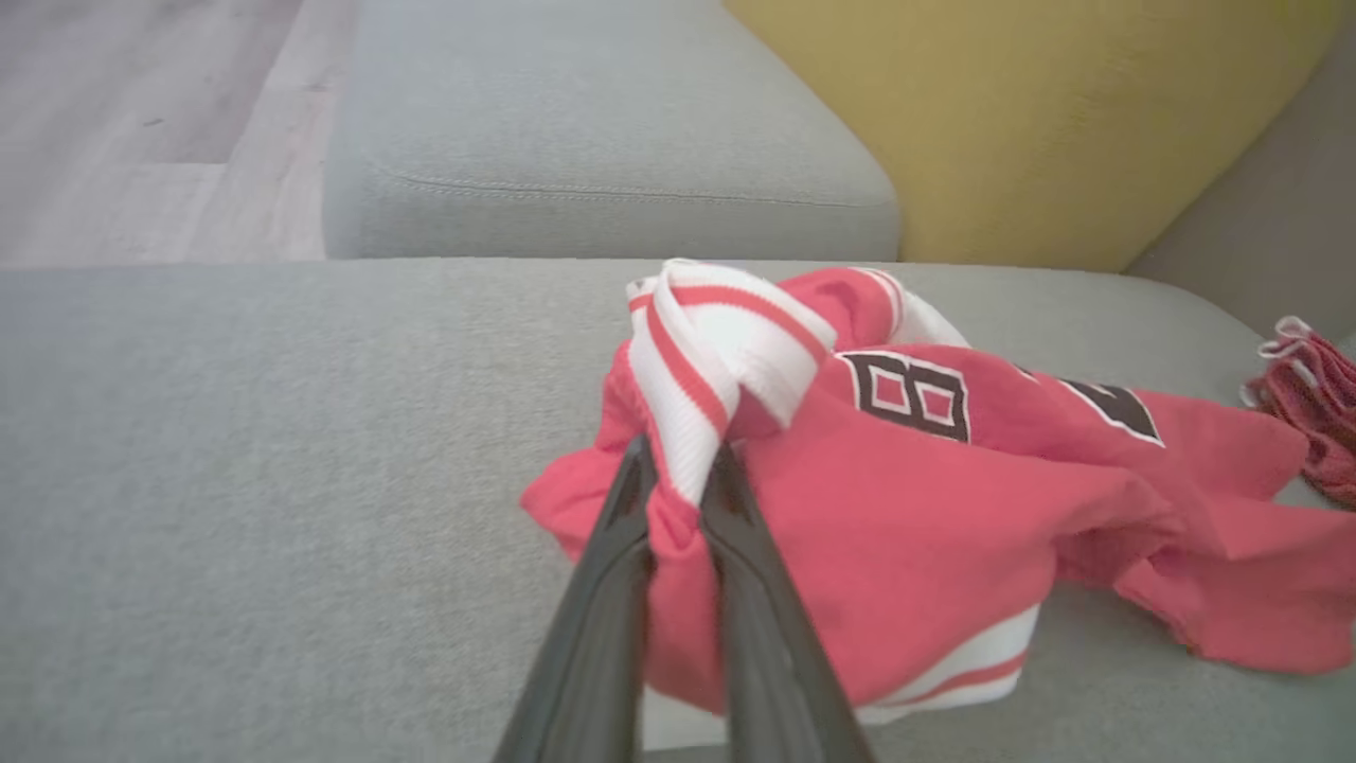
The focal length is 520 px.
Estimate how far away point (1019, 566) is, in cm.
10.7
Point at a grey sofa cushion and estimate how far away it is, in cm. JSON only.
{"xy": [576, 128], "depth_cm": 43.5}
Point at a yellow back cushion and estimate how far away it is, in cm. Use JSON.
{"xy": [1052, 114], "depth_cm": 46.2}
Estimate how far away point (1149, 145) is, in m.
0.474
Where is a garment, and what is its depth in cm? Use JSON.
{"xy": [967, 478], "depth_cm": 11.3}
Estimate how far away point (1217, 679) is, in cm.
20.0
